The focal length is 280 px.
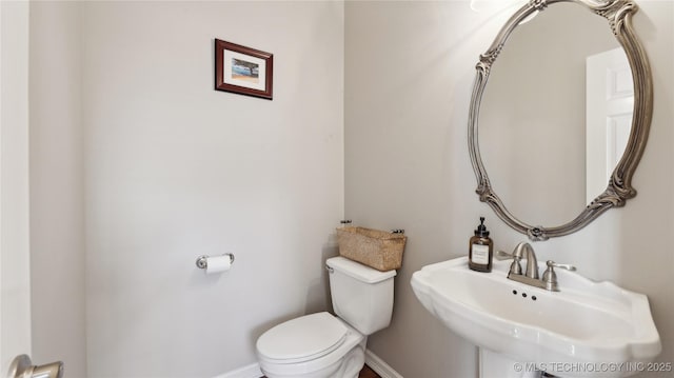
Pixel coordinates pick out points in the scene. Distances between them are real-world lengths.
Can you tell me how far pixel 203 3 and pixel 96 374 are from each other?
73.7 inches

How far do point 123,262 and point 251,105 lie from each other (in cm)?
102

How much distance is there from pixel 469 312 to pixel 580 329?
0.38 metres

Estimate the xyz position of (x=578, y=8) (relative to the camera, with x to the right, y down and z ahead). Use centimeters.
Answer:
(81, -60, 93)

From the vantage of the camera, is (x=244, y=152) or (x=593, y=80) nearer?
(x=593, y=80)

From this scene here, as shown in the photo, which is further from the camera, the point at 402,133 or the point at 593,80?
the point at 402,133

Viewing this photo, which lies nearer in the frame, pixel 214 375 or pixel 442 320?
pixel 442 320

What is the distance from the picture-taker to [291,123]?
1.76 metres

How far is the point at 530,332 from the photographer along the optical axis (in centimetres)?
68

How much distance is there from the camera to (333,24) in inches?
75.8

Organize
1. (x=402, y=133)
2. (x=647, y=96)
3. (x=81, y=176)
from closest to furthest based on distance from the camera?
(x=647, y=96) → (x=81, y=176) → (x=402, y=133)

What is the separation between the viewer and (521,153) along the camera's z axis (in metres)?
1.08

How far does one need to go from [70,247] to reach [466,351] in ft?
5.28

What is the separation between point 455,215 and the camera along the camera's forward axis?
4.24ft

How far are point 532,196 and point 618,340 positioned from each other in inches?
21.1

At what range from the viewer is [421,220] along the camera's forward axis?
4.75 ft

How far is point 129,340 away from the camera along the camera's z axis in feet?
4.38

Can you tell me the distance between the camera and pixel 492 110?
1.16 metres

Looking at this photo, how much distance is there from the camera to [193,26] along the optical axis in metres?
1.45

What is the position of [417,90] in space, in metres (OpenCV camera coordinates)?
(0.42, -0.52, 1.46)

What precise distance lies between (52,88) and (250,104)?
0.91 m

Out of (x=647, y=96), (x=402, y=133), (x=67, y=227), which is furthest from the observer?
(x=402, y=133)

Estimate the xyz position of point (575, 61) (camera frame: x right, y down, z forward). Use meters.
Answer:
(0.81, -0.43, 0.95)
